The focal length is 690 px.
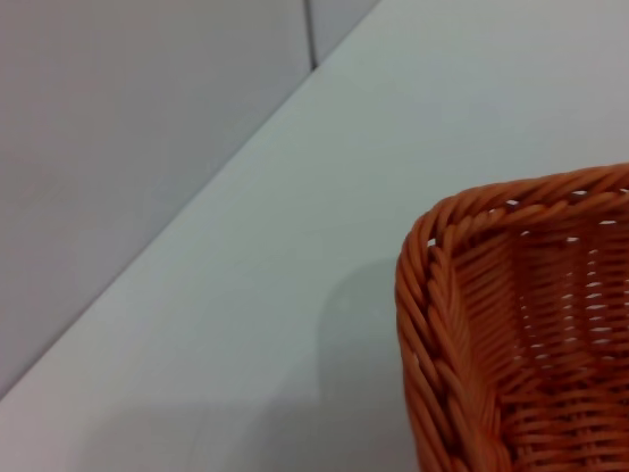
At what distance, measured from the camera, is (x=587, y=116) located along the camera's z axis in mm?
355

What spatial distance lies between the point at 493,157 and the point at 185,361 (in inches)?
7.04

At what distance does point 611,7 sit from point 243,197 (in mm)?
232

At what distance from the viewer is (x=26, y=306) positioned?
0.976ft

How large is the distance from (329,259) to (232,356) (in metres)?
0.064

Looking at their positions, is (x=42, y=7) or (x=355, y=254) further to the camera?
(x=355, y=254)

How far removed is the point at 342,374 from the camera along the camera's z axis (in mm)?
299

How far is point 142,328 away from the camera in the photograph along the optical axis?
32.0 centimetres

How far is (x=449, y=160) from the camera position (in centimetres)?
34.9

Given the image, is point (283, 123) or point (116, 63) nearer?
point (116, 63)

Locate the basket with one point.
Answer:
[522, 332]

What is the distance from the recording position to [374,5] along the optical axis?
1.355 ft

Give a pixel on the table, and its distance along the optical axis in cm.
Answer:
(387, 139), 36.1 cm

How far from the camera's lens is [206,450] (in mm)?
289

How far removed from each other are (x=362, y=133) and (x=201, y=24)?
0.105 meters

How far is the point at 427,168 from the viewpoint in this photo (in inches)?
13.71

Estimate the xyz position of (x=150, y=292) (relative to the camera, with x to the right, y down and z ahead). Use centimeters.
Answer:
(-7.9, 2.7, 33.0)

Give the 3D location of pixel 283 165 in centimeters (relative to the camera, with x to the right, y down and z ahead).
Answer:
(-1.6, -3.7, 35.9)

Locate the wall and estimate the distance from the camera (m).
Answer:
(82, 139), 0.275 m
